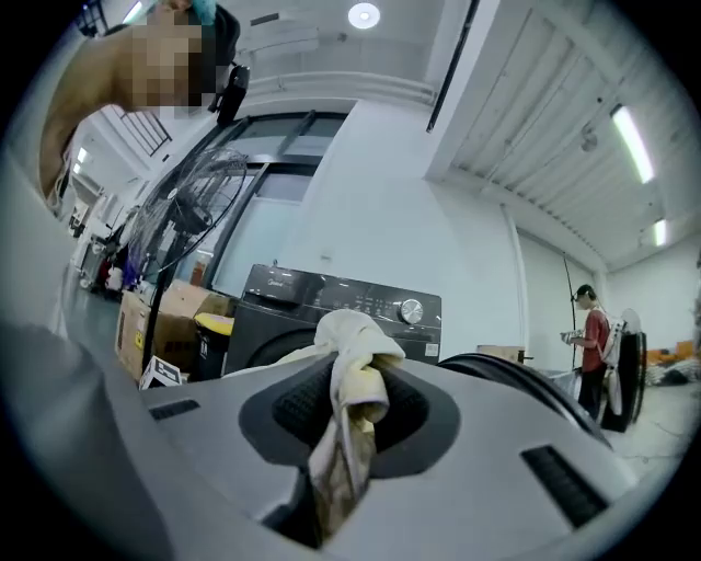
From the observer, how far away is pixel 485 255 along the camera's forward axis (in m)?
1.384

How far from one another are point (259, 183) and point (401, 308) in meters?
2.544

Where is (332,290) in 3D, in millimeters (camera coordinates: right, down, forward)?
(-54, 44, 441)

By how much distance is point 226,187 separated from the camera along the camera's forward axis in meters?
2.039

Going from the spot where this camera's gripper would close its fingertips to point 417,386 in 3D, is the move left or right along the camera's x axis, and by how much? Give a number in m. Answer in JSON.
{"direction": "right", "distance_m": 0.037}

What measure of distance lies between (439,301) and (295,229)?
130.0 cm

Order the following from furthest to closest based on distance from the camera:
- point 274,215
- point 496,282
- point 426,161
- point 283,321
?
point 274,215
point 426,161
point 496,282
point 283,321

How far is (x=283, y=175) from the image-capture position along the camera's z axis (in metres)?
2.108

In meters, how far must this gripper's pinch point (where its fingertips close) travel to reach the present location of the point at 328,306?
0.326

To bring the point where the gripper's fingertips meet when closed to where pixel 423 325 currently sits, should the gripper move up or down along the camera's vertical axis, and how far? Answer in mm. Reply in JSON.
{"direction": "down", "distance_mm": 88}

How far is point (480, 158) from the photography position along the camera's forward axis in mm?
1409

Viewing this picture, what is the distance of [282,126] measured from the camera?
2.661 metres

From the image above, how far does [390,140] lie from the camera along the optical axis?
186.6 cm

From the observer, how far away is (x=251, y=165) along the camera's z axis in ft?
6.834

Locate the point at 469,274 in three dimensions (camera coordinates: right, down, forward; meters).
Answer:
(1.051, 0.000, 1.314)

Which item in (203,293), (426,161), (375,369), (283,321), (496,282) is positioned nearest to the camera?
(375,369)

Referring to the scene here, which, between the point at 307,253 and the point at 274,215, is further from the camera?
the point at 274,215

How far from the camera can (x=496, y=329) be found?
117.0 centimetres

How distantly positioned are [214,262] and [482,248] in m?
2.885

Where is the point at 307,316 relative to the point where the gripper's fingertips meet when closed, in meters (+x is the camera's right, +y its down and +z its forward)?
(-0.112, 0.056, 0.310)

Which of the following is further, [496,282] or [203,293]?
[496,282]

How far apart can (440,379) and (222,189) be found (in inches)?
125.46

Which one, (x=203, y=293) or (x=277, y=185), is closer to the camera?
(x=203, y=293)

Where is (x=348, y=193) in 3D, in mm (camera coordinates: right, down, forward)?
(-38, -798, 1532)

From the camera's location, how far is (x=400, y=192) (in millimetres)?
1559

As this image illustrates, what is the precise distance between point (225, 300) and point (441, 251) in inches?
78.13

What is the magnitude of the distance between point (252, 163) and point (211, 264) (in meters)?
1.683
